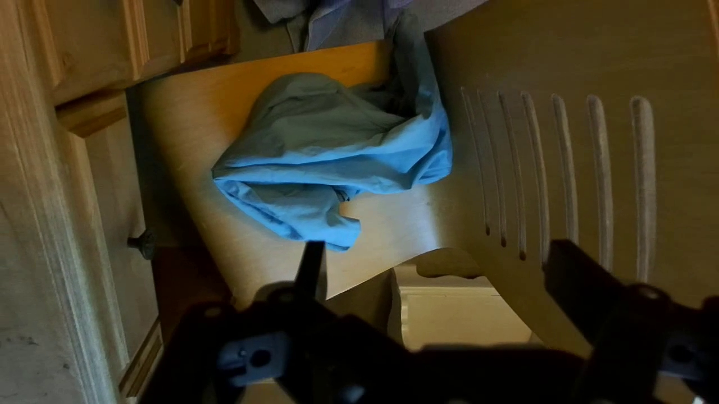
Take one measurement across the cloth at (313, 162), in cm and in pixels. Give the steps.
Actual size: about 30.4 cm
Opposite edges: (246, 213), (433, 73)
Size in pixels = sqrt((433 - 246)^2 + (213 - 73)^2) = 234 px
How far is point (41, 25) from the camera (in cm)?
24.8
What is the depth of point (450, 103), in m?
0.55
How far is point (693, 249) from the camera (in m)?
0.29
